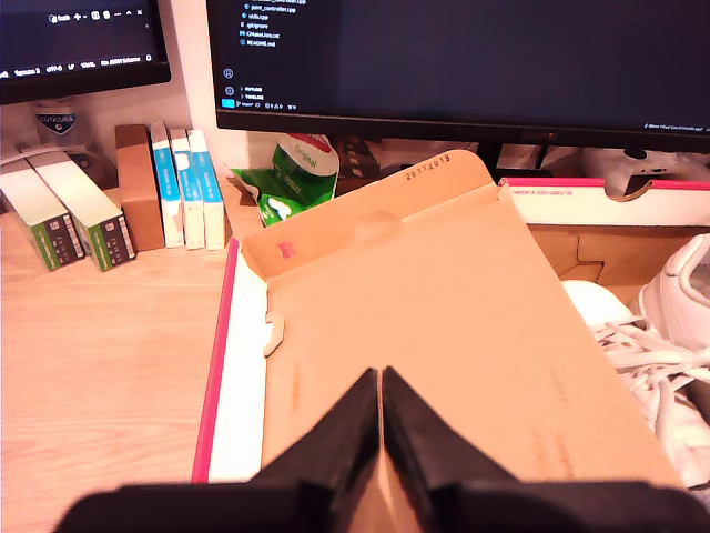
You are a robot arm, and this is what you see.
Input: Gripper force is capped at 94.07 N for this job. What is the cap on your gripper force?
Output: 94.07 N
Input: does the surface at [120, 462] sit closer to the lens than the surface at [599, 261] does
Write 1 for yes and 0 for no.
Output: 1
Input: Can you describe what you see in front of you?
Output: A wooden desk holds an open cardboard box, white laced footwear, a green packet and some small boxes, with two monitors behind them and my dark gripper at the bottom.
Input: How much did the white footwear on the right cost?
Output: I can't tell its price from the photo.
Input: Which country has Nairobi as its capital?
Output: Kenya
Input: Which of the white shoes at [666, 322] or the surface at [7, 114] is the shorter distance from the camera? Answer in a sentence.
Output: Looking at the white shoes at [666, 322] and the surface at [7, 114], what sits nearer the lens is the white shoes at [666, 322].
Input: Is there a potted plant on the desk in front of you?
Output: No, I don't see one.
Input: What's the 3D distance the white shoes at [666, 322] to the surface at [599, 32]? Report lengths in inches. Reply in plain English.
Output: Straight-line distance, the white shoes at [666, 322] to the surface at [599, 32]: 9.0 inches.
